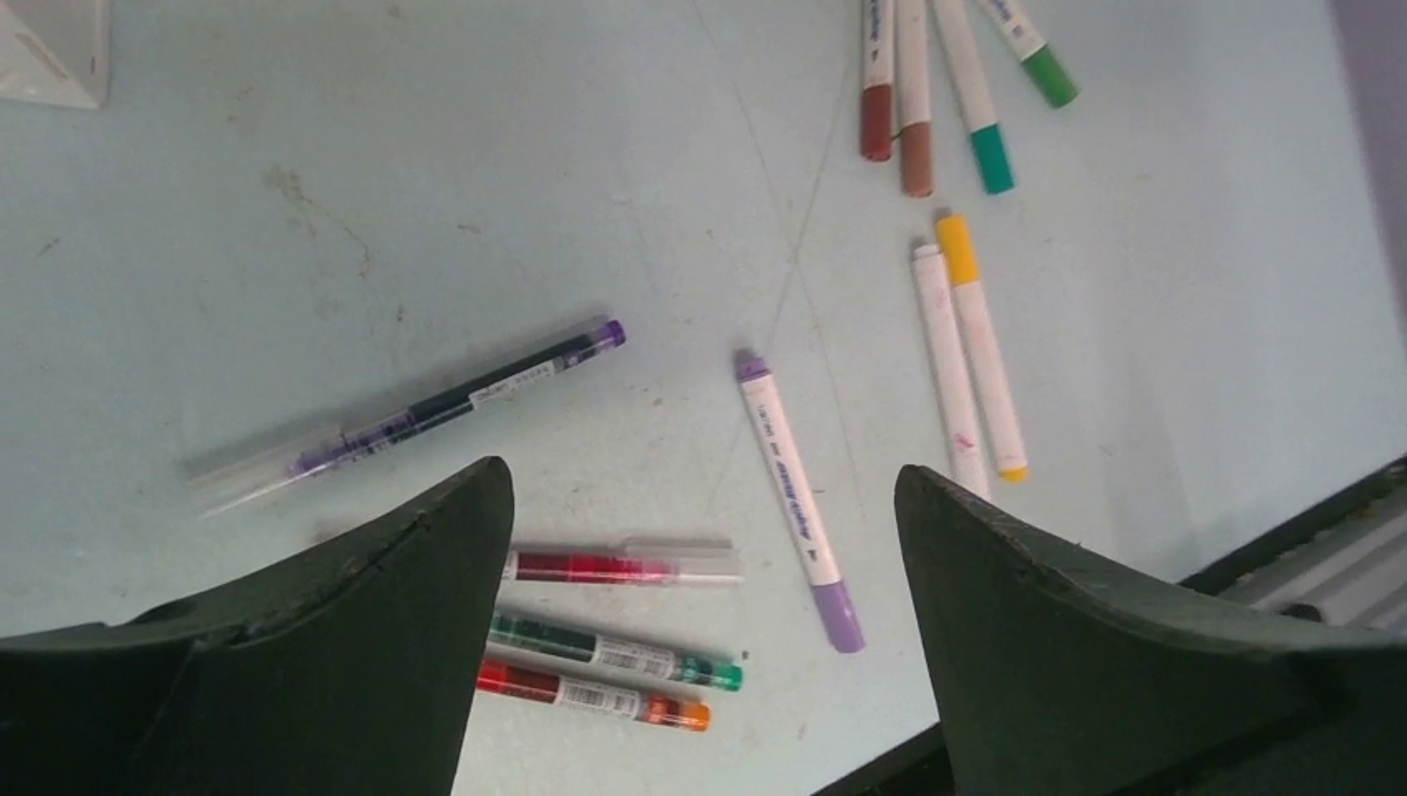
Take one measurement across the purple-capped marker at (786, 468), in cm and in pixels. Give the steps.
Physical span: about 12.6 cm
Opposite edges: (746, 353), (850, 652)
Apparent span = sqrt((850 - 746)^2 + (652 - 353)^2) = 317 px
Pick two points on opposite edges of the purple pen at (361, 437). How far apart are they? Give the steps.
Physical span: about 13.8 cm
Opposite edges: (207, 497), (625, 336)
Apparent span = sqrt((625 - 207)^2 + (497 - 336)^2) = 448 px
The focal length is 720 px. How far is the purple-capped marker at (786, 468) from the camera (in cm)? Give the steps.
Depth = focal length * physical span / apparent span = 720 * 12.6 / 317 = 28.6 cm
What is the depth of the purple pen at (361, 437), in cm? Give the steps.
Depth = focal length * physical span / apparent span = 720 * 13.8 / 448 = 22.2 cm
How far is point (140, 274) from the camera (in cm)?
20.8
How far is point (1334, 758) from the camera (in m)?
0.050
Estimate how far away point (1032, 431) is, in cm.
33.4
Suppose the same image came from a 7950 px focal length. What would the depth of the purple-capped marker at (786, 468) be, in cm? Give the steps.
Depth = focal length * physical span / apparent span = 7950 * 12.6 / 317 = 316.0 cm
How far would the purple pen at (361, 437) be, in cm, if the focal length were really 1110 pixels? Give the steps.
Depth = focal length * physical span / apparent span = 1110 * 13.8 / 448 = 34.2 cm
